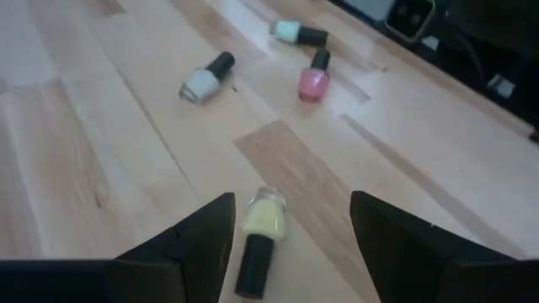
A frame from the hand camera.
Q: Left or right: which way does the dark cap seen at 312,36 travel to reach the nail polish bottle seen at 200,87 in this shot?
A: left
Q: Depth check: is the black cap seen at 257,252 closer to or farther from the camera than the dark cap seen at 312,36 is? Answer closer or farther.
A: closer
Q: Depth from the camera, the black cap seen at 257,252 as reference: is the nail polish bottle farther or closer?
A: farther
Q: Horizontally in the frame, is the black cap seen at 257,252 to the right or left of the hand?
A: left
